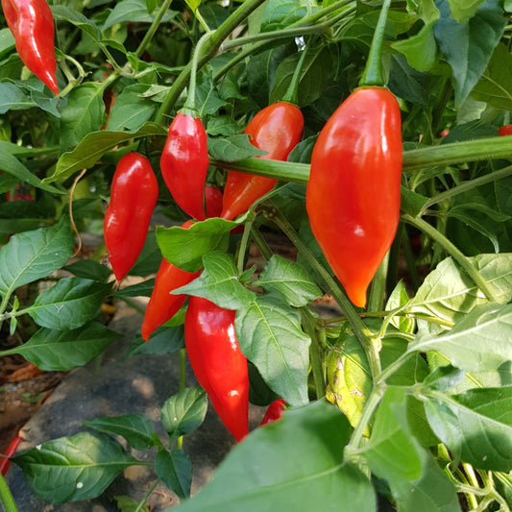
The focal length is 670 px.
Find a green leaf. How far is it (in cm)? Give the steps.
Location: (74, 466)
Edges: (24, 475), (135, 459)
Size in the image = √((135 − 24)² + (475 − 459)²) = 112 px
True size ≈ 5.5 cm
Distance = focal length × true size / size in the image = 670 × 5.5 / 112 = 32.9 cm
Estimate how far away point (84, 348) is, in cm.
35.7
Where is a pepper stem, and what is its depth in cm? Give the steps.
Location: (296, 80)
Edges: (289, 102), (304, 44)
Size in the image = √((304 − 289)² + (102 − 44)²) = 60 px
True size ≈ 2.7 cm
Distance = focal length × true size / size in the image = 670 × 2.7 / 60 = 30.2 cm
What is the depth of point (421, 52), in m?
0.23
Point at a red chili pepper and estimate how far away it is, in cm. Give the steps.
Location: (357, 187)
Edges: (352, 301), (365, 87)
Size in the image = √((365 − 352)² + (301 − 87)²) = 214 px
True size ≈ 7.7 cm
Distance = focal length × true size / size in the image = 670 × 7.7 / 214 = 24.1 cm
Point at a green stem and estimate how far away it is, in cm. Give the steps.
Location: (333, 290)
Edges: (270, 204), (379, 371)
Size in the image = √((379 − 270)² + (371 − 204)²) = 199 px
True size ≈ 8.6 cm
Distance = focal length × true size / size in the image = 670 × 8.6 / 199 = 29.0 cm
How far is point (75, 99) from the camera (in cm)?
33.1
